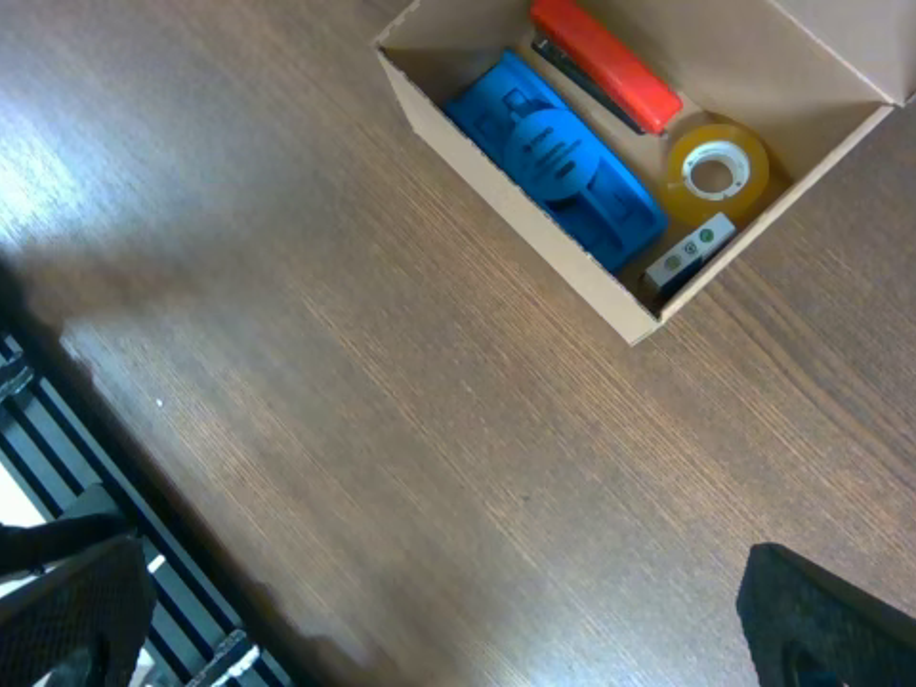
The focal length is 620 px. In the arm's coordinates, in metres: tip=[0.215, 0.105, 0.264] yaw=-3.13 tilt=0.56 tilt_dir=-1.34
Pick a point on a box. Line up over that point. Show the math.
Box: pixel (800, 67)
Going straight down, the gripper lands at: (511, 454)
Error right in the picture ~ 0.136 m
Error up in the picture ~ 0.183 m
Picture right, in the arm's axes = (cos(yaw), sin(yaw)) = (cos(-3.13), sin(-3.13)) = (-1.000, -0.012)
Picture up, in the arm's axes = (-sin(yaw), cos(yaw)) = (0.012, -1.000)
Move = error right * picture right + error up * picture up = 0.136 * (-1.000, -0.012) + 0.183 * (0.012, -1.000) = (-0.134, -0.185) m
New position = tip + move = (0.215, 0.105) + (-0.134, -0.185) = (0.081, -0.080) m
Length of the move = sqrt((-0.134)**2 + (-0.185)**2) = 0.228 m
Lined up before moving (within 0.02 m)? 0.228 >= 0.02, so no
